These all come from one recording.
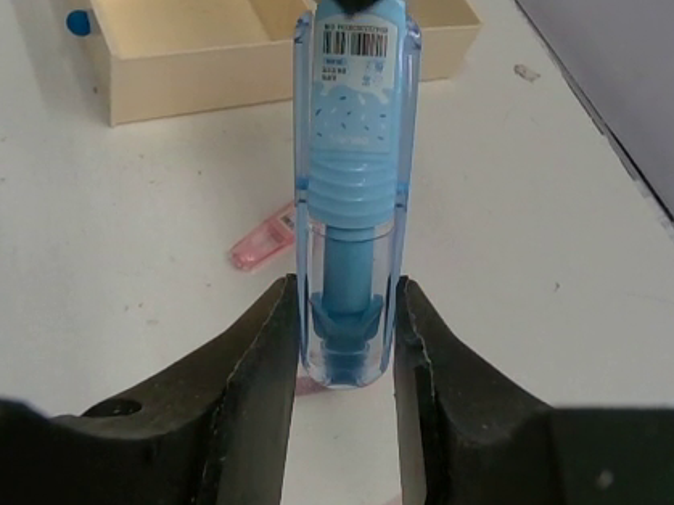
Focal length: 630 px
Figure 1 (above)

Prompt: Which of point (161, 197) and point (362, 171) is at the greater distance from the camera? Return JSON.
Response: {"estimate": "point (161, 197)"}

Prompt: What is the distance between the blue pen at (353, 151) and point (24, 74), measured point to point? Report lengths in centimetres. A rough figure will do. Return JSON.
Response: {"estimate_cm": 44}

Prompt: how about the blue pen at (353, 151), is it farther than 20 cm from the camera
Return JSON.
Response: {"estimate": false}

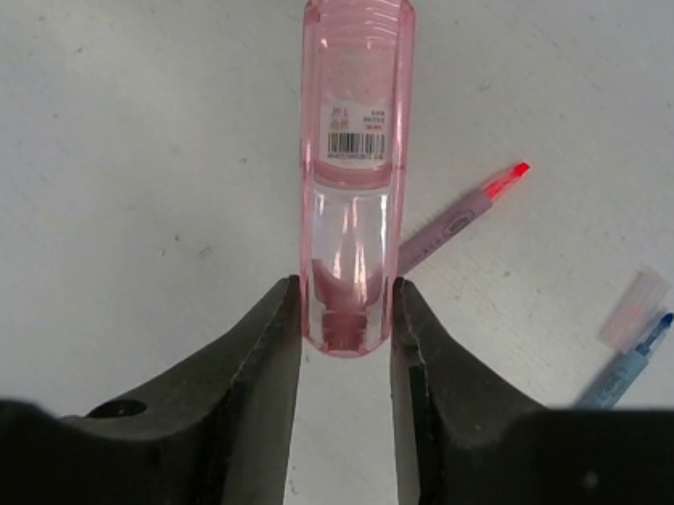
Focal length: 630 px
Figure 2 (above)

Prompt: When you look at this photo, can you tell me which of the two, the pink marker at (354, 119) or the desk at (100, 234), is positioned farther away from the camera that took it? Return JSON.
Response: {"estimate": "desk"}

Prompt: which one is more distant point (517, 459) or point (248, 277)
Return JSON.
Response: {"estimate": "point (248, 277)"}

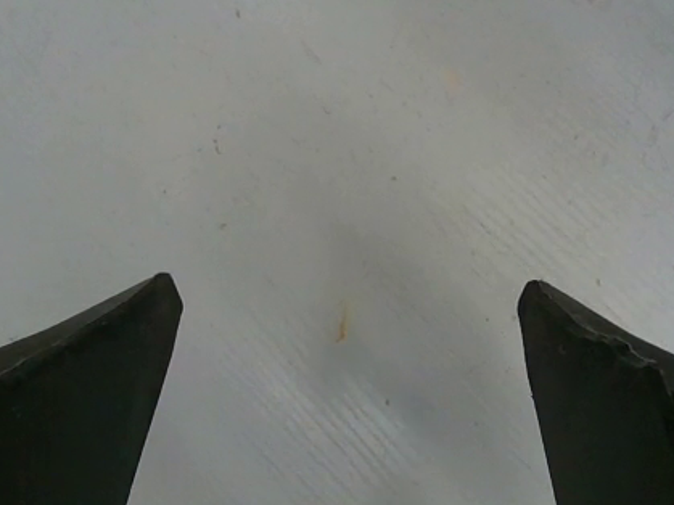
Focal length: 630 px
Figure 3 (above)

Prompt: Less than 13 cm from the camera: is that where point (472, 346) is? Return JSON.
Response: {"estimate": false}

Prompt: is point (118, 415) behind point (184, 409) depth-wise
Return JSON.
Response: {"estimate": false}

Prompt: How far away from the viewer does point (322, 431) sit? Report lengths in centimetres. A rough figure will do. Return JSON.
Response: {"estimate_cm": 25}

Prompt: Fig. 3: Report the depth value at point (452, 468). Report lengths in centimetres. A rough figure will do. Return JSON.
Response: {"estimate_cm": 24}

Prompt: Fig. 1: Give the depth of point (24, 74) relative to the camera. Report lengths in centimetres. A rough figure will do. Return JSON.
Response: {"estimate_cm": 48}

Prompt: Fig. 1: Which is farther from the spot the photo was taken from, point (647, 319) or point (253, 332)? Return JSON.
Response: {"estimate": "point (647, 319)"}

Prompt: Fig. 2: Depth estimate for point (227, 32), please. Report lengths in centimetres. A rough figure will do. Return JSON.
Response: {"estimate_cm": 29}

